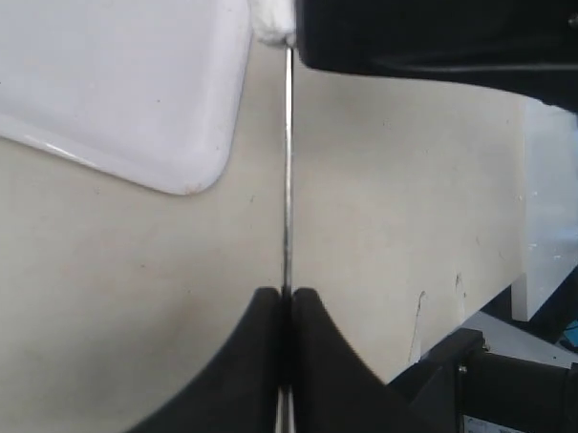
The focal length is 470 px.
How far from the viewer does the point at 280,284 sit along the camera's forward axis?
0.287 metres

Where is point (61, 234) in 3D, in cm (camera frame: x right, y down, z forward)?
(-8.7, 0.7, 18.1)

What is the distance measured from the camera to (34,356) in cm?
17.4

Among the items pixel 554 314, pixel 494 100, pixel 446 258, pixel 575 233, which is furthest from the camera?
pixel 554 314

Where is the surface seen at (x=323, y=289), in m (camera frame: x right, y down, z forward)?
(0.024, 0.050, 0.326)

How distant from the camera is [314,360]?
83 mm

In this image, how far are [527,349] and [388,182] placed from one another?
1288 mm

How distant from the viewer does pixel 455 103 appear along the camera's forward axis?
546 mm

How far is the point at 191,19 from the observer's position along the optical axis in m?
0.231

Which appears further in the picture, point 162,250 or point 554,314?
point 554,314

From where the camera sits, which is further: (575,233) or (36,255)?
(575,233)

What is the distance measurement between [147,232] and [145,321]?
40 mm

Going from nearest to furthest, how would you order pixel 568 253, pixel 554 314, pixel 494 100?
1. pixel 494 100
2. pixel 568 253
3. pixel 554 314

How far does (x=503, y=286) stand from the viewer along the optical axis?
0.698 metres

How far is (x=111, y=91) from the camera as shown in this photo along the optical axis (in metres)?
0.197

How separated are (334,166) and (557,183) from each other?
93.8 cm

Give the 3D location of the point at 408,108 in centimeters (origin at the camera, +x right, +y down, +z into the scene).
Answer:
(11.3, -10.2, 44.3)

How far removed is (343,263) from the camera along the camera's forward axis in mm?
347

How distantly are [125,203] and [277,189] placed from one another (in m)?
0.105

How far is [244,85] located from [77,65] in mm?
97

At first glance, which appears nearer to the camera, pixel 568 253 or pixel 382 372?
pixel 382 372

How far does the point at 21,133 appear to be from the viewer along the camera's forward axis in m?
0.165

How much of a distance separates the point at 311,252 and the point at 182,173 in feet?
0.404
